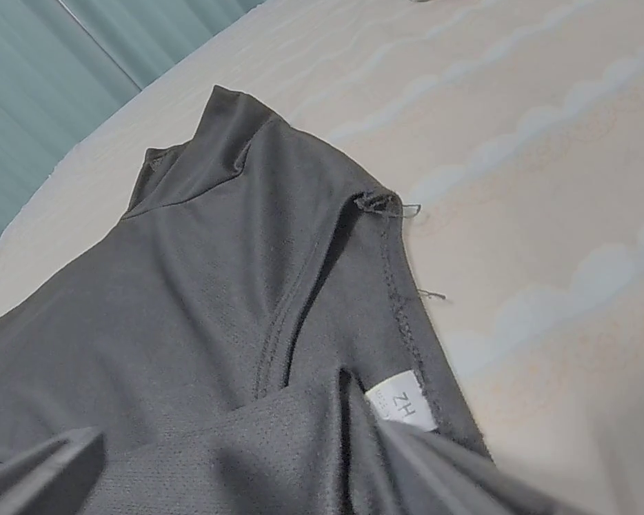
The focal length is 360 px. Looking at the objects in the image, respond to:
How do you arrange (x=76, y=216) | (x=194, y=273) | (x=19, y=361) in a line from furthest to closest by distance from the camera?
(x=76, y=216), (x=19, y=361), (x=194, y=273)

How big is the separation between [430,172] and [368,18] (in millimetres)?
279

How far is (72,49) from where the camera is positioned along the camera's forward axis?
1.201 m

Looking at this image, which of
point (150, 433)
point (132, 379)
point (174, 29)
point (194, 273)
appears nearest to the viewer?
point (150, 433)

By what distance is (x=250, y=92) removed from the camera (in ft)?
1.224

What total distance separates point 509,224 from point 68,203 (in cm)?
67.8

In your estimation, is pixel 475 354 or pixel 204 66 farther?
pixel 204 66

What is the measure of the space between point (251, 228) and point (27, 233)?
0.738m

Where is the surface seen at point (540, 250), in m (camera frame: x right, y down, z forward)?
(0.075, -0.002, 0.118)

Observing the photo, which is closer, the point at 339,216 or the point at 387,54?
the point at 339,216

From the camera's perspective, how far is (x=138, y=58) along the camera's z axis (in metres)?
1.309

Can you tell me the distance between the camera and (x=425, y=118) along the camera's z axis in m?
0.192

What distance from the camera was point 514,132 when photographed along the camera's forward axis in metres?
0.156

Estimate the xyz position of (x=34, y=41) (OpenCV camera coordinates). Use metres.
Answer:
(-1.254, -1.019, 1.120)

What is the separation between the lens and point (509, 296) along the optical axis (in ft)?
0.374

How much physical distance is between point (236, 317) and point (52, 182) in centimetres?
117.0

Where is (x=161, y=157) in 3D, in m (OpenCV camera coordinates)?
(-0.158, -0.102, 0.326)

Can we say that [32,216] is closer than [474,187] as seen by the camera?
No

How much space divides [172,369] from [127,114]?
3.216 feet

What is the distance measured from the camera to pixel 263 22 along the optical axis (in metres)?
0.683

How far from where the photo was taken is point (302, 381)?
0.127 m

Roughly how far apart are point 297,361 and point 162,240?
0.492 feet

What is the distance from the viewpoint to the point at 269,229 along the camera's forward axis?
0.602ft
